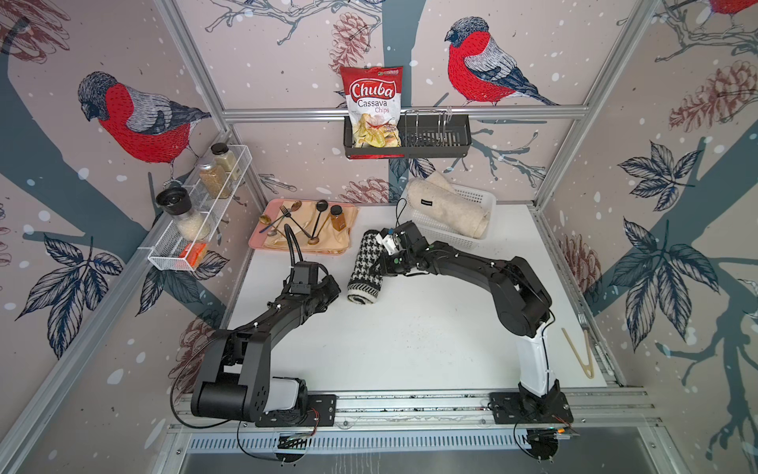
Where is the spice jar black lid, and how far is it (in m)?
(223, 158), 0.821 m
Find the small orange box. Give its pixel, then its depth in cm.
(193, 253), 66.9 cm
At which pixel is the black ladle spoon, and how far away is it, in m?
(322, 205), 1.216 m
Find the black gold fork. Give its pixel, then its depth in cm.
(284, 211), 120.2 cm
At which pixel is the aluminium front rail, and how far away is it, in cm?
(396, 412), 75.8 cm
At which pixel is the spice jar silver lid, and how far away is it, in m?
(214, 178), 0.763 m
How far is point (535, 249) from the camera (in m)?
1.080
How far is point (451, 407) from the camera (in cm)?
76.3
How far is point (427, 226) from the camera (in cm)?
105.9
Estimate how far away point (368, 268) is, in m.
0.898
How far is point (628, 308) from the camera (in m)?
0.824
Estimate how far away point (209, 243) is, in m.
0.708
